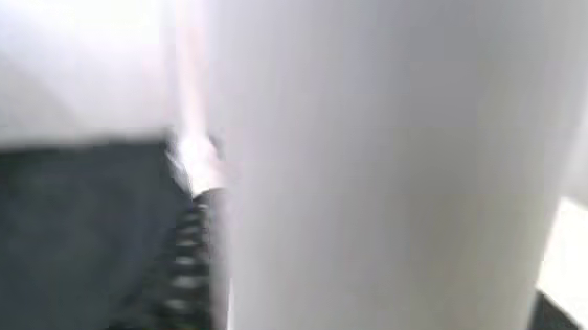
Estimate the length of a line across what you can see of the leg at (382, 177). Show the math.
True size ≈ 4.6 cm
Endpoints: (229, 177), (562, 177)
Size in pixels = 562 - 229 = 333 px
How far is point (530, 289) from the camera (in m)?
0.065
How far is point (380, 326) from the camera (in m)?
0.060
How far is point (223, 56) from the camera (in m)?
0.057
